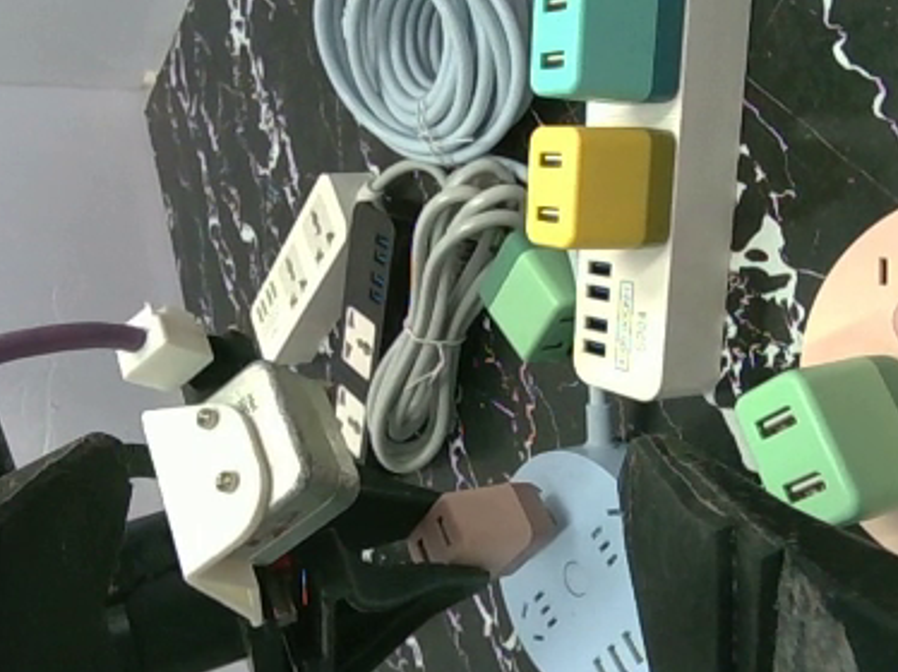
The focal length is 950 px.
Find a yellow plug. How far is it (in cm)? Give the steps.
Position in the image: (601, 181)
Opposite edges: (529, 188), (671, 188)
Apparent span = 671 − 529 = 142 px
Real span ≈ 5.0 cm
Distance from the camera = focal length × real span / apparent span = 950 × 5.0 / 142 = 33.5 cm
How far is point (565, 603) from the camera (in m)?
0.398
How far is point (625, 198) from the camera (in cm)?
31.3
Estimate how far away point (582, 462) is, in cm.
38.2
